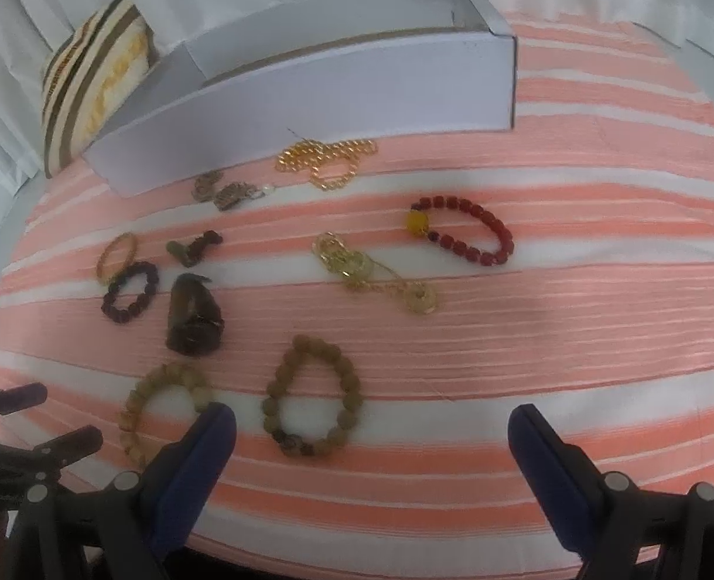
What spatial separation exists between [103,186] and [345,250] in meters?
0.470

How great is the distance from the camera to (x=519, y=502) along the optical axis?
0.499ft

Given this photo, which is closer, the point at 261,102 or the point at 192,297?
the point at 192,297

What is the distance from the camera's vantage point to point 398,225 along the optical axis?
0.862 feet

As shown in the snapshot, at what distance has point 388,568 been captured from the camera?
151mm

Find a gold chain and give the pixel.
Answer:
(354, 271)

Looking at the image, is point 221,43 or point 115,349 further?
point 221,43

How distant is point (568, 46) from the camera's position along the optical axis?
361 millimetres

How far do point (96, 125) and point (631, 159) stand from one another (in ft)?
2.892

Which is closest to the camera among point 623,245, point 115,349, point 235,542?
point 235,542

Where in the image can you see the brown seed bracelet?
(311, 401)

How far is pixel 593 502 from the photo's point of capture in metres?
0.057

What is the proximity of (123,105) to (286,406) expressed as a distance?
0.458 m

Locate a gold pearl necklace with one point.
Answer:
[326,160]

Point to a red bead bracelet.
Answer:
(464, 228)

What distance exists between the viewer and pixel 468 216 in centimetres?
25.3

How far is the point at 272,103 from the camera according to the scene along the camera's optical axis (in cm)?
28.9

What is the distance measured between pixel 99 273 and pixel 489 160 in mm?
428

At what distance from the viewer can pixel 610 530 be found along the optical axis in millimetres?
47

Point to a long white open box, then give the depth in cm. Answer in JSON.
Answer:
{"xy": [317, 90], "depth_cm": 27.6}

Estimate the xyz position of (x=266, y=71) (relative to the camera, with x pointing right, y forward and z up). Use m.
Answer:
(-0.078, 0.259, 0.186)

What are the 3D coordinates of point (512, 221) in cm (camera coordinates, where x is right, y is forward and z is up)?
(11.2, 24.0, 5.0)
